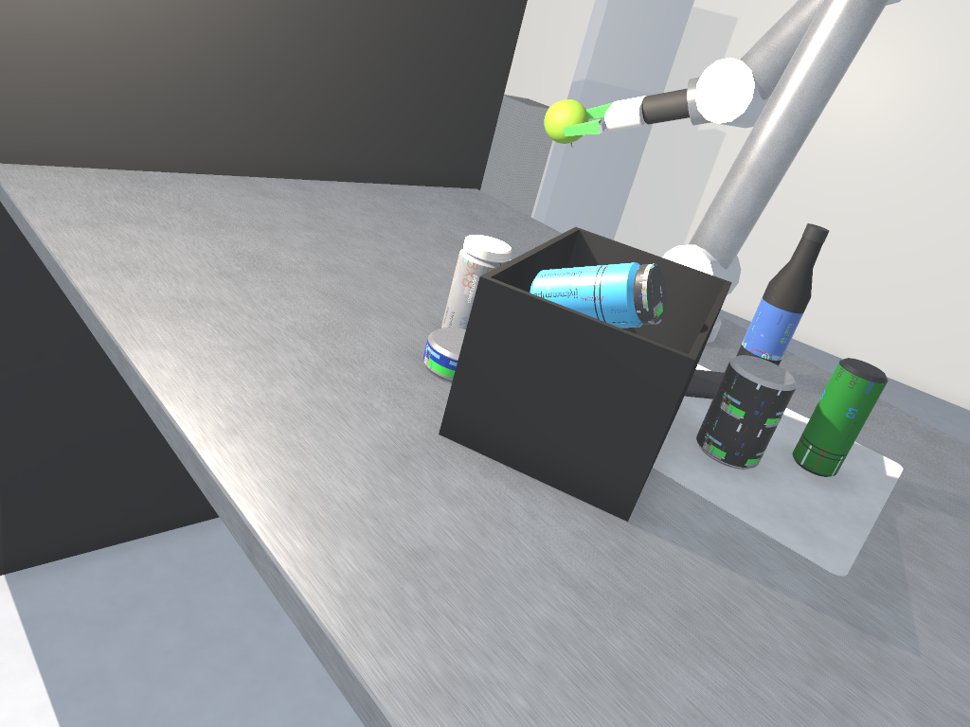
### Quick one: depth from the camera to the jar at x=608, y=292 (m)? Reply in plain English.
0.672 m or so.

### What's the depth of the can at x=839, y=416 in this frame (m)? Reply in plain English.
Depth: 0.821 m.

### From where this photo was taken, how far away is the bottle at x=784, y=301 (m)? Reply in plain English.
1.021 m or so.

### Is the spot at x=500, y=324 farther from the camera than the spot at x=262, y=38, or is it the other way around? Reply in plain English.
It would be the spot at x=262, y=38.

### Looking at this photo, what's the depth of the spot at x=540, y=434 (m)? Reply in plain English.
Roughly 0.684 m.

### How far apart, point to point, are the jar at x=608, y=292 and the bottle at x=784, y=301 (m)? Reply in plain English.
I'd say 0.463 m.

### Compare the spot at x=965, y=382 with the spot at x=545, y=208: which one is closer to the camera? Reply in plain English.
The spot at x=545, y=208 is the nearer one.

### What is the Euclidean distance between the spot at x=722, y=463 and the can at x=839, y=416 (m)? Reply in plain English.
They're about 0.141 m apart.

